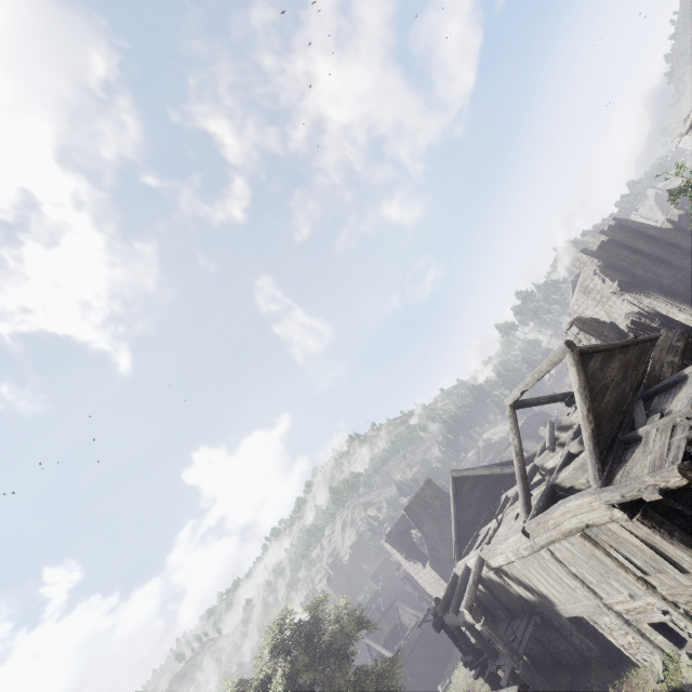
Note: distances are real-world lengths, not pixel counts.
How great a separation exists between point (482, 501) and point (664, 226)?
3457 cm

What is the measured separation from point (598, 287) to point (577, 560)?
83.5 feet

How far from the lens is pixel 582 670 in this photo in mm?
14414

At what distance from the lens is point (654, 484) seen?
26.9 feet

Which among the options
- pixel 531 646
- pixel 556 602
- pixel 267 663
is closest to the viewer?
pixel 556 602

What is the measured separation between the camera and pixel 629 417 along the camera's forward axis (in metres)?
11.3

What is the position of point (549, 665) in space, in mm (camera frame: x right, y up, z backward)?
(9894, -15511, -16797)

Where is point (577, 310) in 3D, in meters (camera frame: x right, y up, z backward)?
(21.08, 3.19, -31.45)

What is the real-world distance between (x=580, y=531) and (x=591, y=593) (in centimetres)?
292

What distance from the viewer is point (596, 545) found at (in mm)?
10633

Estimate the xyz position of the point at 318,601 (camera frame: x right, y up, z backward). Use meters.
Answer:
(-1.61, -14.98, -20.27)

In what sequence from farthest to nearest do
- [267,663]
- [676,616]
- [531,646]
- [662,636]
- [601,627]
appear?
[267,663] → [531,646] → [601,627] → [662,636] → [676,616]

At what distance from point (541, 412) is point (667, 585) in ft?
163

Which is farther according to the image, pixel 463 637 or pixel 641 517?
pixel 463 637

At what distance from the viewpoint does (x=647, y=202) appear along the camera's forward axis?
68.9m

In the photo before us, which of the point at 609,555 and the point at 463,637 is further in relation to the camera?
the point at 463,637

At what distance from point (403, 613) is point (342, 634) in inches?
932

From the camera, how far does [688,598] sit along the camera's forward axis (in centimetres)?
921

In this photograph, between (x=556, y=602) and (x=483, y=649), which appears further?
(x=483, y=649)

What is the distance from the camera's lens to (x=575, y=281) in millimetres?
43812

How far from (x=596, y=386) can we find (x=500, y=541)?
8079mm

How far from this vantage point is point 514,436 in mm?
15680

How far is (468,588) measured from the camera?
51.8 feet
